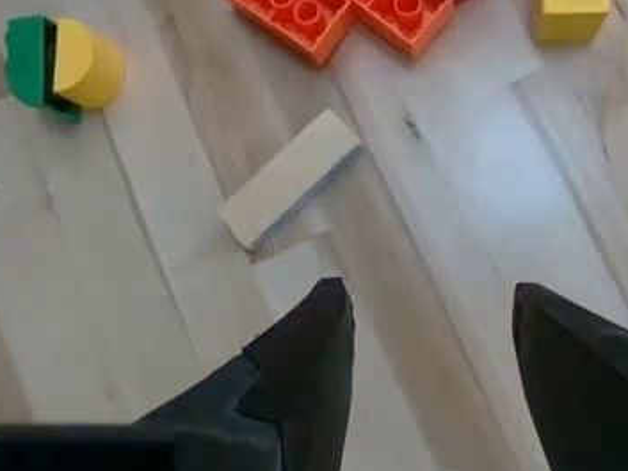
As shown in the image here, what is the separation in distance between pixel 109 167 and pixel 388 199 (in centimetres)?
15.1

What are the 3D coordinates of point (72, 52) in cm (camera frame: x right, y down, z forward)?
(-11.9, -9.1, 29.9)

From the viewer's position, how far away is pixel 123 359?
311mm

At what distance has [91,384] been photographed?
12.38 inches

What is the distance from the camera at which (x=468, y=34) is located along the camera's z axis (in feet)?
0.93

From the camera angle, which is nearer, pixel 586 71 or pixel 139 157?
pixel 586 71

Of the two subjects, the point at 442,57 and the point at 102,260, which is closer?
the point at 442,57

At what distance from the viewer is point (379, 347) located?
28.1 centimetres

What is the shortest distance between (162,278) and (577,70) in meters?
0.23

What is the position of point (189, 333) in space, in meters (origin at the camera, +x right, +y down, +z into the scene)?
(-0.062, 0.049, 0.305)

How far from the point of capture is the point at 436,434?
27.2 cm

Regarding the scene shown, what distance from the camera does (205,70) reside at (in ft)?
1.03

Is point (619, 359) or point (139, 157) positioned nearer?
point (619, 359)

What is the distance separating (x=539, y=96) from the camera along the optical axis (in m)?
0.27

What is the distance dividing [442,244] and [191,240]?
0.13 metres

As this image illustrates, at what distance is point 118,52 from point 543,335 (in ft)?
0.98

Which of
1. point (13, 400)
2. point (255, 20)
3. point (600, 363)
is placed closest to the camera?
point (600, 363)

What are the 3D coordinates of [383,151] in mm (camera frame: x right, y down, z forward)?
(35, -42, 289)

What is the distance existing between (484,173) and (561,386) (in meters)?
0.21

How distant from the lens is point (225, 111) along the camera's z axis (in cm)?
31.0

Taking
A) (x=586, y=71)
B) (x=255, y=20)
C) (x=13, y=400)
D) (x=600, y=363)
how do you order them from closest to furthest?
1. (x=600, y=363)
2. (x=586, y=71)
3. (x=255, y=20)
4. (x=13, y=400)

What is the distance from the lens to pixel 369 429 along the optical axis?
0.916ft

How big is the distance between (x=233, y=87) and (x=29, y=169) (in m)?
0.12
